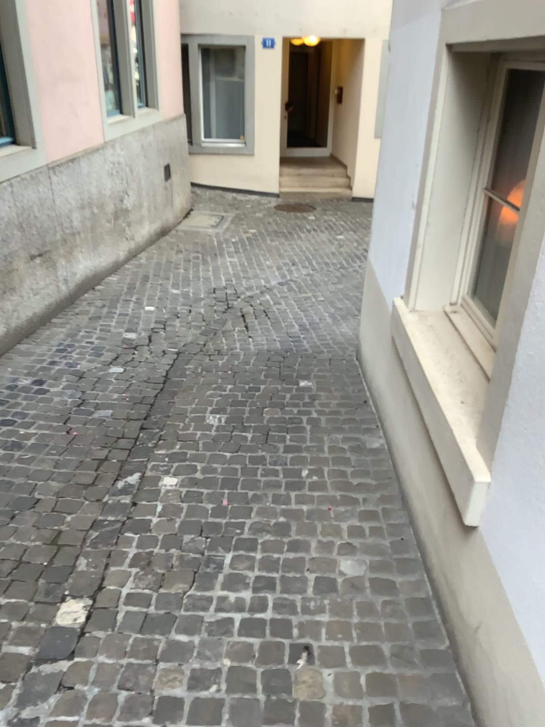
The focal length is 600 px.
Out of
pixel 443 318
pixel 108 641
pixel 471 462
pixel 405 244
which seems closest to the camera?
pixel 471 462

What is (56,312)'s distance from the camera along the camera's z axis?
15.7 feet

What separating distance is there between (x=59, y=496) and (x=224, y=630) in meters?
1.07

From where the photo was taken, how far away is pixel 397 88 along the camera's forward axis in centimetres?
280

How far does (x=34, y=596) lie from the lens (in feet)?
6.78

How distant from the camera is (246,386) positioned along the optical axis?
12.3 feet

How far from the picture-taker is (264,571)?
2.21 meters

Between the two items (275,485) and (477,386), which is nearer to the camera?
(477,386)

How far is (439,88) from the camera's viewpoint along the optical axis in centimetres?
228

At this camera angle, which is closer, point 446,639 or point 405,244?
point 446,639

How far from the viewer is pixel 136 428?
322 cm

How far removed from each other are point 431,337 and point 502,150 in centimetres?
78

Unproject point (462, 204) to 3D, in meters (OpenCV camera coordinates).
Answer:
(0.76, -0.60, 2.41)

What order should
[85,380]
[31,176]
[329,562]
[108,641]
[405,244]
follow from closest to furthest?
1. [108,641]
2. [329,562]
3. [405,244]
4. [85,380]
5. [31,176]

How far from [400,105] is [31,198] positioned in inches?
111

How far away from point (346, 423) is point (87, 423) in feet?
4.59

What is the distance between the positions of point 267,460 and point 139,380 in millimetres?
1231

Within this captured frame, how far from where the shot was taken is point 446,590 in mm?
1887

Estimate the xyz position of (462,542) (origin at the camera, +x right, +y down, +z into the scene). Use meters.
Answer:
(0.57, 0.56, 1.79)

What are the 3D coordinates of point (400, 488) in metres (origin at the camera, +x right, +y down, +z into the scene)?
(0.57, 0.58, 2.65)

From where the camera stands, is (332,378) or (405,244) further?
(332,378)

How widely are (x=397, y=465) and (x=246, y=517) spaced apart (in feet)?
2.31

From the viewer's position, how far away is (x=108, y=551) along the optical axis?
90.9 inches
